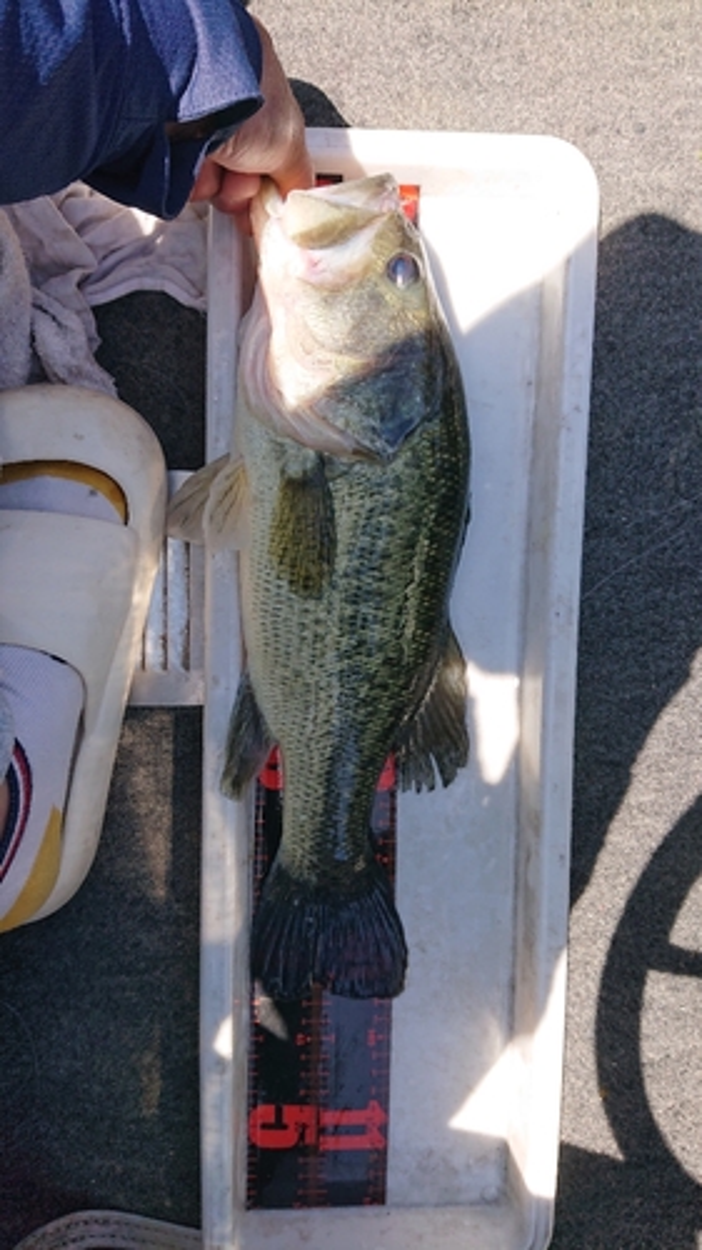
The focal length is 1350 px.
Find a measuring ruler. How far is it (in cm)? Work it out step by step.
Location: (316, 1046)
Edge pixels: (308, 1203), (331, 176)
Apparent size = √((331 − 308)² + (1203 − 176)²) = 1027 px
Actual size ≈ 54.5 cm
Distance = focal length × actual size / apparent size = 1350 × 54.5 / 1027 = 71.6 cm
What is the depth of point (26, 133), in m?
0.497
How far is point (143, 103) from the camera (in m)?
0.515
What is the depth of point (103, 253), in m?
0.721
